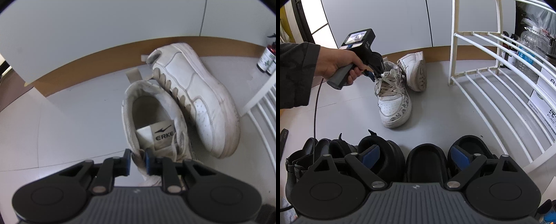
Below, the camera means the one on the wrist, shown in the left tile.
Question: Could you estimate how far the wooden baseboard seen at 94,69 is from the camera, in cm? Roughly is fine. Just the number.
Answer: 31

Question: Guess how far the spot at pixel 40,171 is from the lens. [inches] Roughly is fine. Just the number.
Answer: 10

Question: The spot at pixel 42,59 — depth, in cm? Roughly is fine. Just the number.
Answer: 21

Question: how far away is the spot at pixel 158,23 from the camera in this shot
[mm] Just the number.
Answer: 219

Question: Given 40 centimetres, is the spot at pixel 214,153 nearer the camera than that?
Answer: Yes.

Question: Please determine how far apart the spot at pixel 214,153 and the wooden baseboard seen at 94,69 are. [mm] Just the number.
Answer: 339

